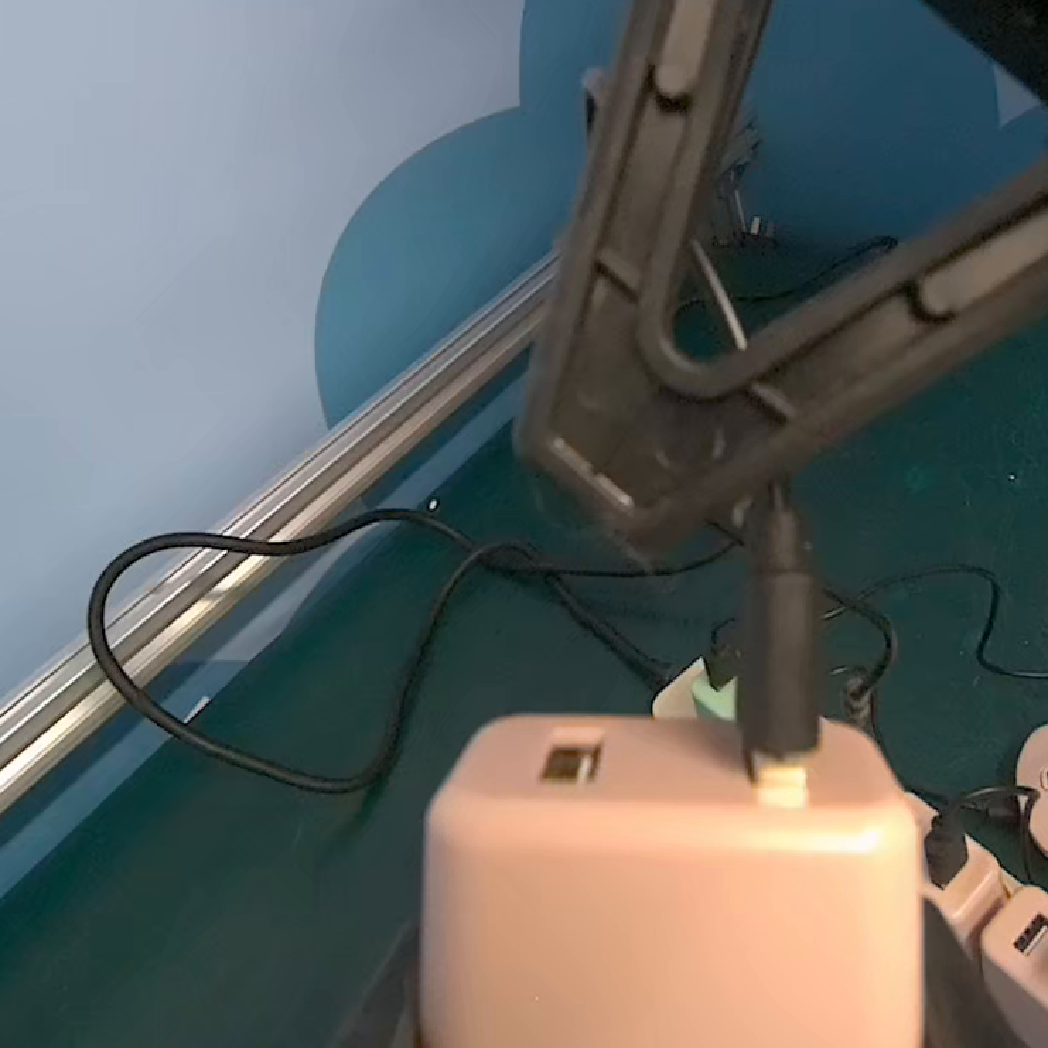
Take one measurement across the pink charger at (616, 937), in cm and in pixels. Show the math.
Physical size ~ 4.0 cm
Edges: (419, 937), (922, 937)
Size in pixels = 922 - 419 = 503 px
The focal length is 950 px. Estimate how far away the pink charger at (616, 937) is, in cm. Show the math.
Depth = focal length * physical size / size in pixels = 950 * 4.0 / 503 = 7.6 cm
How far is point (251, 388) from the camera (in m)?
0.541
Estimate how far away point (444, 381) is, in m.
0.589
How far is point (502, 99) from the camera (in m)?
0.651
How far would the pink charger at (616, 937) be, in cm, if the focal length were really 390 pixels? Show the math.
Depth = focal length * physical size / size in pixels = 390 * 4.0 / 503 = 3.1 cm
